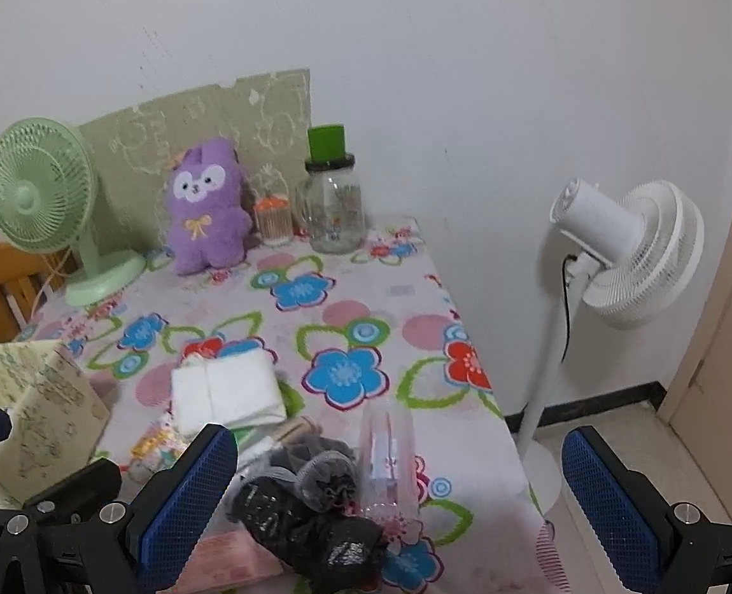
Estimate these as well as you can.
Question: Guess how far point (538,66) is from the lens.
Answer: approximately 570 millimetres

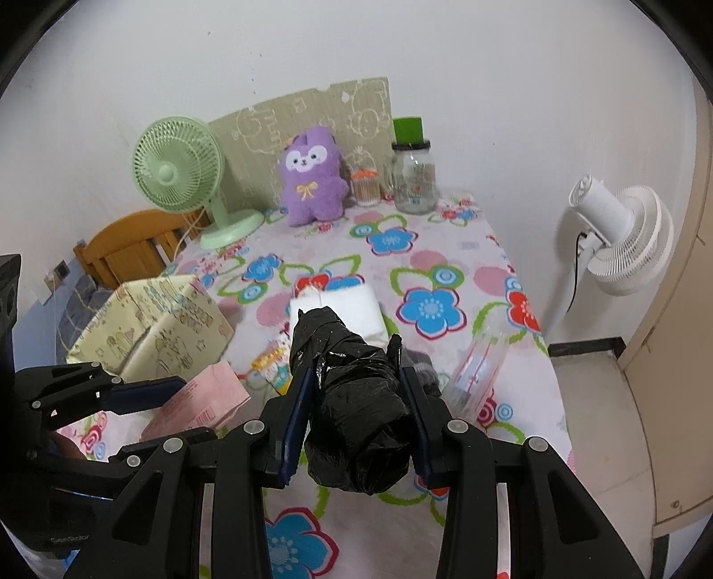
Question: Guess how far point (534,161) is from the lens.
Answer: approximately 485 millimetres

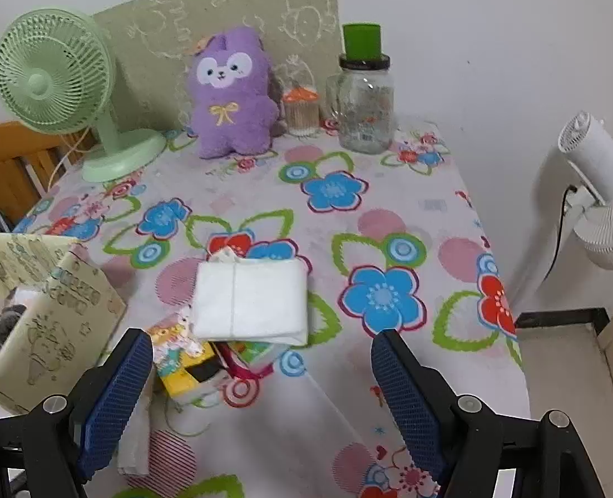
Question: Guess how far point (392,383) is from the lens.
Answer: approximately 99 millimetres

